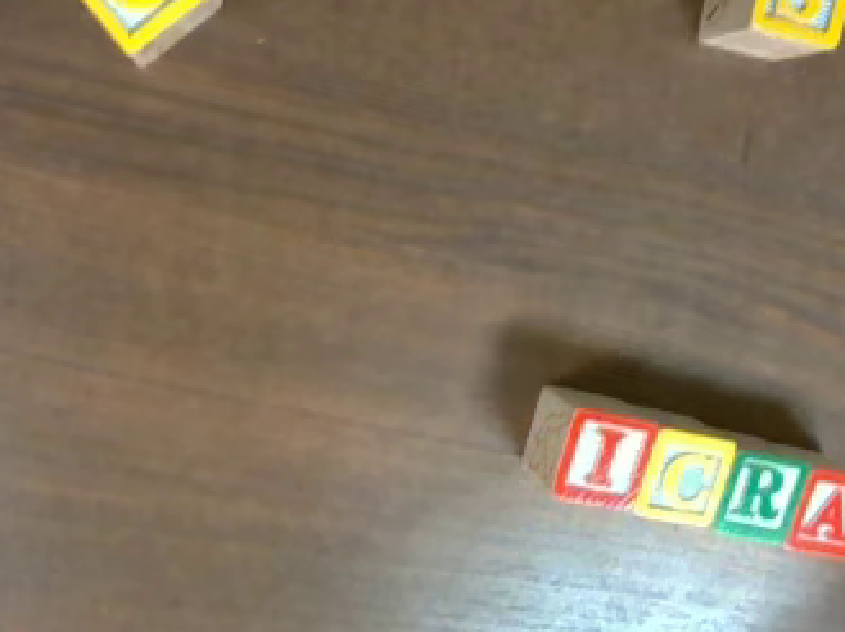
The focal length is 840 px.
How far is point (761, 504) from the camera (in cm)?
28.3
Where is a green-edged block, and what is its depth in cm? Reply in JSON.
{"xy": [771, 476], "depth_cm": 28.1}
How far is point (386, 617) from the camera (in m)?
0.295
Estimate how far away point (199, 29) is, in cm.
23.9
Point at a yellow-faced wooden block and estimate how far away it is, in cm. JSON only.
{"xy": [684, 476], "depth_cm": 27.3}
